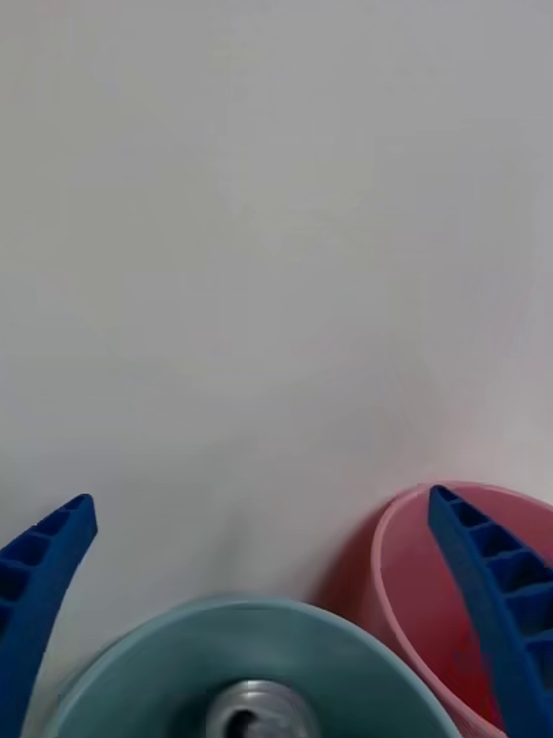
- closest to lens, the point at <510, 522> or the point at <13, 380>: point at <13, 380>
- depth reading for the point at <444, 335> (cm): 25.9
- range to the point at <502, 425> (cm): 36.6
- lens-to-point at <90, 621> distance (cm): 20.0
- the point at <78, 680> or the point at <81, 425> nearer camera: point at <81, 425>
